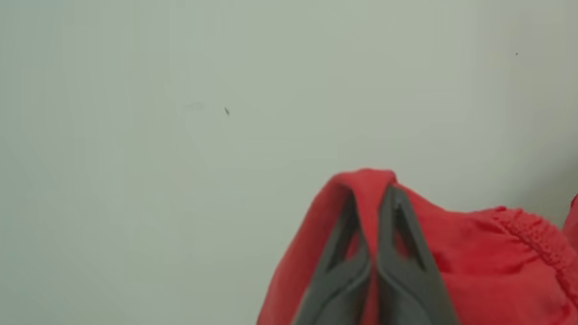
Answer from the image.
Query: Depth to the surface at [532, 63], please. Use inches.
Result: 33
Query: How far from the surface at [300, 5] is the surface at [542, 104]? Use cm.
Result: 57
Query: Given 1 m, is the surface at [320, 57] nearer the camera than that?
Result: yes
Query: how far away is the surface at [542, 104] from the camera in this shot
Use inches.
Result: 34
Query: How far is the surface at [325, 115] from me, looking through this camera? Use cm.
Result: 65
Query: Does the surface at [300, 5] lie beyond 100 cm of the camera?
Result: no
